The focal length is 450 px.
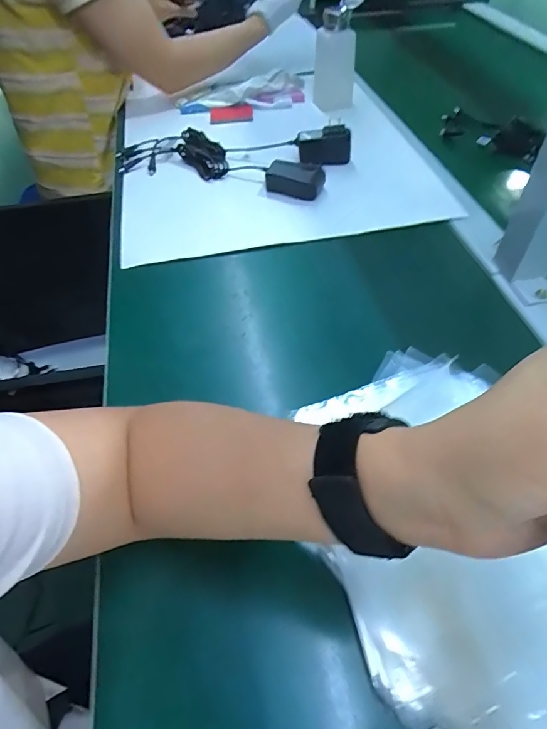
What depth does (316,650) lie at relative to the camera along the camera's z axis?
0.290 m

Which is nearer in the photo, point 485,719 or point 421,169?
point 485,719

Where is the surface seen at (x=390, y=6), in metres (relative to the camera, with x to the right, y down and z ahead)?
(0.288, -0.882, 1.091)

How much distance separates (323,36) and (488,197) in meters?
0.358

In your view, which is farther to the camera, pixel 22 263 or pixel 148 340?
pixel 22 263

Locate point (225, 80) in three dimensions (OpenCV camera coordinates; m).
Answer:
(-0.089, -0.525, 0.818)

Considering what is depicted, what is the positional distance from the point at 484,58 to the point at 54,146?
1265 mm

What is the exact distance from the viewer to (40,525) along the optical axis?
8.34 inches

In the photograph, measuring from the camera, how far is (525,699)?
243 mm

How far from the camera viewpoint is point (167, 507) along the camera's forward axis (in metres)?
0.265

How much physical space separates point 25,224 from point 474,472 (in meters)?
0.836

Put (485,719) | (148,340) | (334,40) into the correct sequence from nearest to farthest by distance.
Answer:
(485,719) → (148,340) → (334,40)

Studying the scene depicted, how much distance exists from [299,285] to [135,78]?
1.720ft

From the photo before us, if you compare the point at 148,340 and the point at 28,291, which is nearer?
the point at 148,340

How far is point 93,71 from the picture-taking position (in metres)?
0.697

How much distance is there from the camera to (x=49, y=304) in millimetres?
908

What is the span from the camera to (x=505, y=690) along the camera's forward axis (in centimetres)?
24.8

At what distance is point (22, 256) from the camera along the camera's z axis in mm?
814

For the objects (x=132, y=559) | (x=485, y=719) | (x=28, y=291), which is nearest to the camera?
(x=485, y=719)

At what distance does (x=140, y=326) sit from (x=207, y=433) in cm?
34.6

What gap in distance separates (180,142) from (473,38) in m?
1.098

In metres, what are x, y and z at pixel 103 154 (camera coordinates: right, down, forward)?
(-0.299, -0.368, 0.776)

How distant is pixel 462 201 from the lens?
2.249 feet
